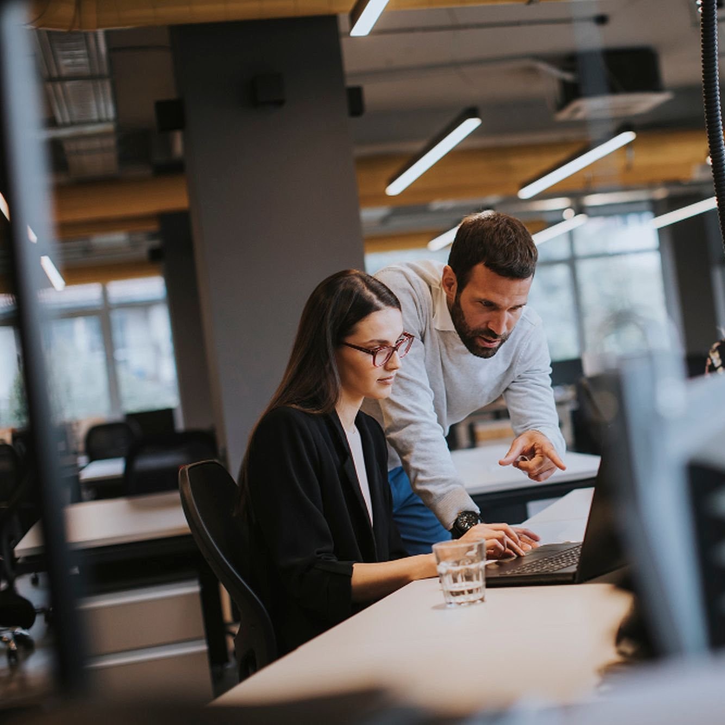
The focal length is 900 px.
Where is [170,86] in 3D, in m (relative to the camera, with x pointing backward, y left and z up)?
(-6.70, 1.42, 2.04)

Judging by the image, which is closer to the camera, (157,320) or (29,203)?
(29,203)

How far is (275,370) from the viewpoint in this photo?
4.22 meters

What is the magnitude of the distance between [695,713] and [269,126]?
13.1 feet

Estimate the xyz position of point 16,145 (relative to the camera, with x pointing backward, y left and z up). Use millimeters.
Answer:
(-311, 119, 75)

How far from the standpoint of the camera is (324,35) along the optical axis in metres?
4.22

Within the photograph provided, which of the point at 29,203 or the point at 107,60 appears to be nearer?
the point at 29,203

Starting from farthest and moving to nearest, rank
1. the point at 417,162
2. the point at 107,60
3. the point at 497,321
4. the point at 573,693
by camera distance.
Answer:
the point at 417,162, the point at 107,60, the point at 497,321, the point at 573,693

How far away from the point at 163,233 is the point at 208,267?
5.53 m

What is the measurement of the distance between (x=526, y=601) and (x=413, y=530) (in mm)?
954

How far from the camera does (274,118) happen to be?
13.7ft

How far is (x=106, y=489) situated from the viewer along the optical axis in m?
6.28

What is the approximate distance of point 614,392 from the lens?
0.72 metres

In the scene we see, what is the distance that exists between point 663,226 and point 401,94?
6.99 meters

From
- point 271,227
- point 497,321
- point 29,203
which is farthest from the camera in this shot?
point 271,227

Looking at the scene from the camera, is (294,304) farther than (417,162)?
No

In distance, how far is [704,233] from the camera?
12938 millimetres

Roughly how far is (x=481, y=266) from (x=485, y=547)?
841 mm

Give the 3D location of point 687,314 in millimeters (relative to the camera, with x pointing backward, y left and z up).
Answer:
(-12891, -4635, 679)

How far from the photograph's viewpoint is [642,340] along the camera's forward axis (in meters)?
11.9

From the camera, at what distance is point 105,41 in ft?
16.0

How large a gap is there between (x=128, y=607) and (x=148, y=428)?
24.2 feet

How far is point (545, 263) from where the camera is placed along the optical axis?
14289 millimetres
